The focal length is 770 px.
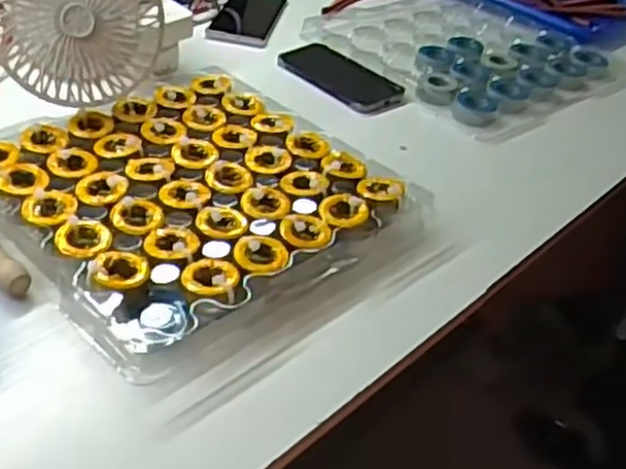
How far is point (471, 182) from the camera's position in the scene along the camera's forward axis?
2.432 feet

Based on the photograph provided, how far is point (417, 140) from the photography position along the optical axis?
0.79m

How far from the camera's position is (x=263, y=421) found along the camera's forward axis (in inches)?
19.29

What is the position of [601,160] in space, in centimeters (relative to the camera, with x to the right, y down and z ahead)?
(29.1, -7.4, 78.2)

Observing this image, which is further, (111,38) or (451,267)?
(111,38)

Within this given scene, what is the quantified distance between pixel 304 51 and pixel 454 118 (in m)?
0.21

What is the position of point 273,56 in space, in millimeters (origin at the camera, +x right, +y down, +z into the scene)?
(-46, -208, 895)

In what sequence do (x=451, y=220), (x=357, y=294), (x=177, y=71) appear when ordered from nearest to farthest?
1. (x=357, y=294)
2. (x=451, y=220)
3. (x=177, y=71)

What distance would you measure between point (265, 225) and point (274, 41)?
41.4 centimetres

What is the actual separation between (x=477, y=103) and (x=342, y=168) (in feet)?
0.81

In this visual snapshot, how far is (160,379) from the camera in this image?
0.51 metres

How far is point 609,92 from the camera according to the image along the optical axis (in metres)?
0.92

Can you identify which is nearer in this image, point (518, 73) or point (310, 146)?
point (310, 146)

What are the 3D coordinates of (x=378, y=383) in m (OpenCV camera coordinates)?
(0.044, 0.101, 0.523)

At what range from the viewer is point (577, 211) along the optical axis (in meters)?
0.70

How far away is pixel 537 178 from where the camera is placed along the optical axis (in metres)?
0.75

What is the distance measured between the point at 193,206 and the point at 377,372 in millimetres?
192

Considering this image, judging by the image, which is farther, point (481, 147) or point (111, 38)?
point (481, 147)

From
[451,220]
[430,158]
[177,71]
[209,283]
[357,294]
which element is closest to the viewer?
[209,283]

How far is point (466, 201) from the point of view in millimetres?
716

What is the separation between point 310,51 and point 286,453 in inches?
22.63

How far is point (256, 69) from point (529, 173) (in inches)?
12.46

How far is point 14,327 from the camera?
1.727 ft
